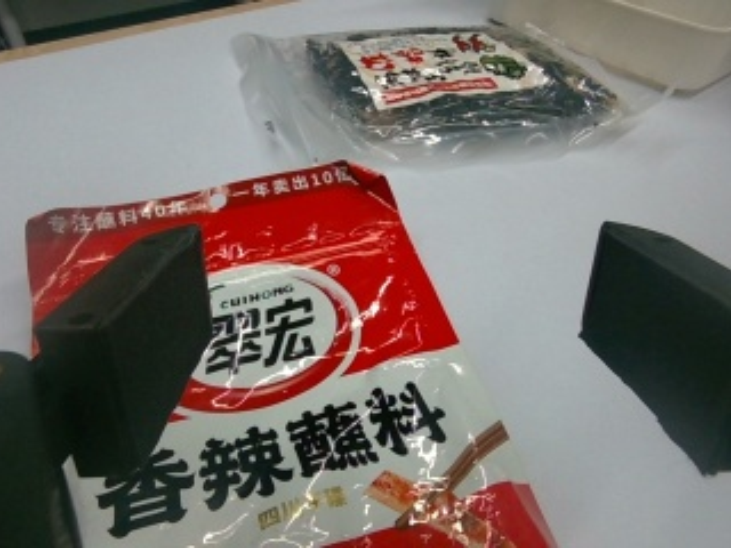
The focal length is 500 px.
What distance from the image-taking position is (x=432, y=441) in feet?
0.552

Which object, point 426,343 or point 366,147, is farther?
point 366,147

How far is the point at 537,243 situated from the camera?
256 millimetres

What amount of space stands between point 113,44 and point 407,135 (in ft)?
0.880

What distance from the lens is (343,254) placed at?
0.220 metres

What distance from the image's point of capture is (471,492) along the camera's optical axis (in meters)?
0.154

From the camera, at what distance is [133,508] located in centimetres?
14.2

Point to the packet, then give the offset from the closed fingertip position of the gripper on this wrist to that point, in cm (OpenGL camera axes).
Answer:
(339, 387), offset (-1.4, -4.6, -7.5)

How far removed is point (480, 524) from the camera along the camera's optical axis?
14.6 cm

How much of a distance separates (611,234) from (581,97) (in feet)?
0.907

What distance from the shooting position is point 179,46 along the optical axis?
1.312ft

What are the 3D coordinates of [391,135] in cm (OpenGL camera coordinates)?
(1.6, 8.3, -29.6)

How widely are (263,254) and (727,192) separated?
28.5cm

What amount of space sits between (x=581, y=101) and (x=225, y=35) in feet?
0.969

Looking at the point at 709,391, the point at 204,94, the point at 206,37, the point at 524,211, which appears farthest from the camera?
the point at 206,37

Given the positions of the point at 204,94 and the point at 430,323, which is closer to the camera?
the point at 430,323

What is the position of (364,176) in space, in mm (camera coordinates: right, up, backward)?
(-1, 45, -230)

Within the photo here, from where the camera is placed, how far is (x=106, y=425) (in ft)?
0.235
